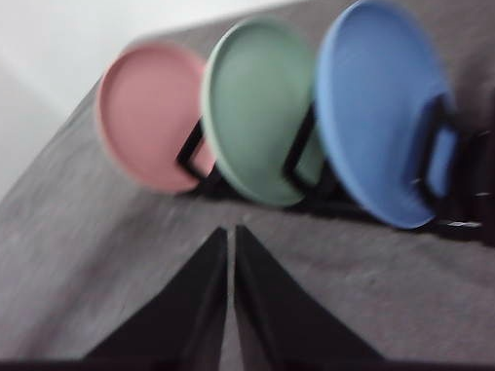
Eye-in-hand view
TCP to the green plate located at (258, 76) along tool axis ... 34.9 cm
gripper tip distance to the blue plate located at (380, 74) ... 32.9 cm
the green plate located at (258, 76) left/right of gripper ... right
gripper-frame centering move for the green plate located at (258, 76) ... right: 3.1 cm and down: 3.7 cm
